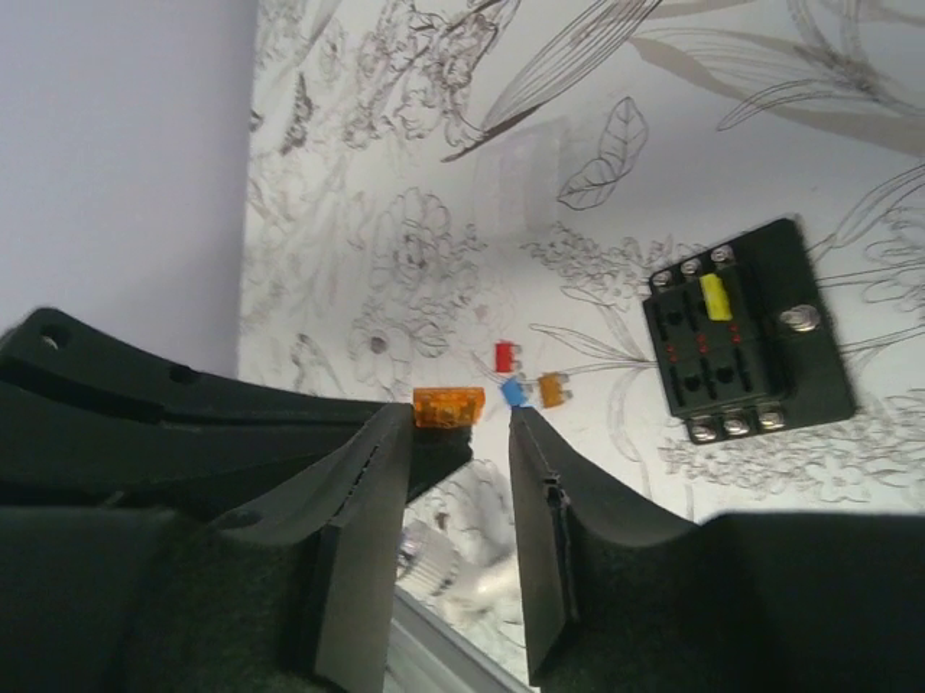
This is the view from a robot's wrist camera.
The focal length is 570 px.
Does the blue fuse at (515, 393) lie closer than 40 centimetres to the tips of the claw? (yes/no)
yes
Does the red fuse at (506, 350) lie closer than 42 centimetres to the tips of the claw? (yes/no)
yes
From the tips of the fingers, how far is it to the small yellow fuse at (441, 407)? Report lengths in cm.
0.3 centimetres
